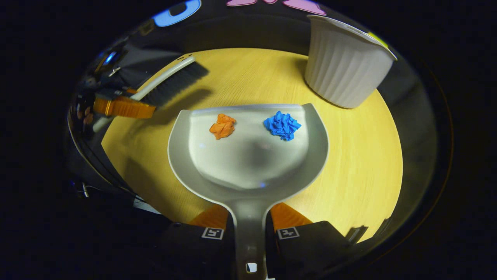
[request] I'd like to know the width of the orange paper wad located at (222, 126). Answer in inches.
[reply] 1.2 inches.
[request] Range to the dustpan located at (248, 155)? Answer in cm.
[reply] 16.8 centimeters.
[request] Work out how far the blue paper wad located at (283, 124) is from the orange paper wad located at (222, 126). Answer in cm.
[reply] 8.6 centimeters.
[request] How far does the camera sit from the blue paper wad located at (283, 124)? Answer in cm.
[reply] 16.7 centimeters.
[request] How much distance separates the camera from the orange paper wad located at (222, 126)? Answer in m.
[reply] 0.175 meters.
